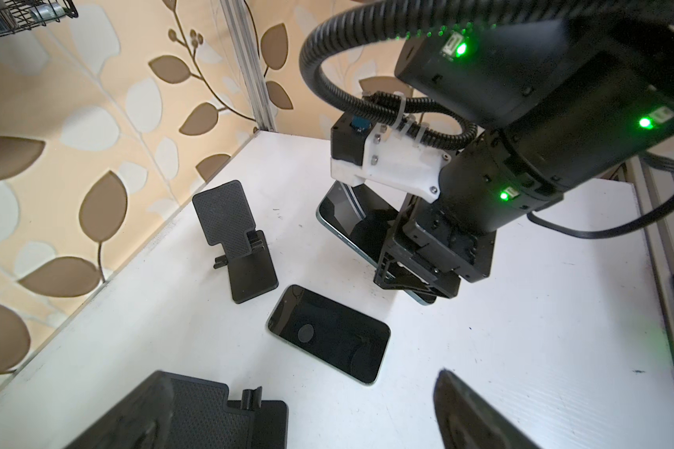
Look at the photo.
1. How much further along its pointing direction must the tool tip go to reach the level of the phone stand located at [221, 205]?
0.274 meters
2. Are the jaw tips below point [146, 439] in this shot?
no
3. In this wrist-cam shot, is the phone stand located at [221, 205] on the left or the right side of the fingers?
left
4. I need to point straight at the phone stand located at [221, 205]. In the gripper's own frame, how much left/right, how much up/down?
left: 0.106 meters, down: 0.038 meters
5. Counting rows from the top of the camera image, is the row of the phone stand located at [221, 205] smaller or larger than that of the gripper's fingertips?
smaller
